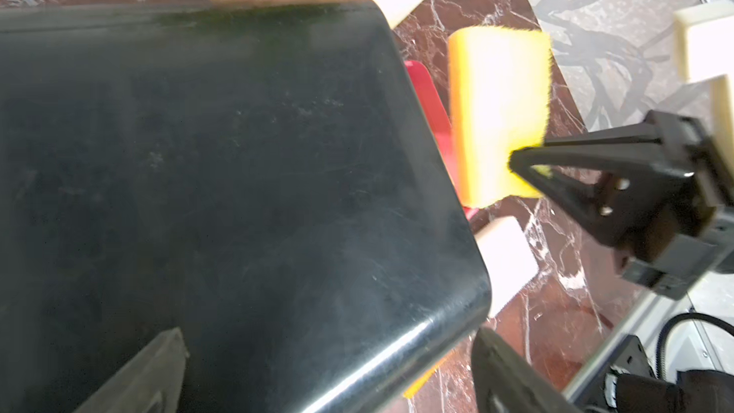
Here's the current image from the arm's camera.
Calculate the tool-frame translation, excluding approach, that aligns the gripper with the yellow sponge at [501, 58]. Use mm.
Move the gripper 122 mm right and 41 mm up.
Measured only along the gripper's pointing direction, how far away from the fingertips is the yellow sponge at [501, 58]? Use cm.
Still 17 cm.
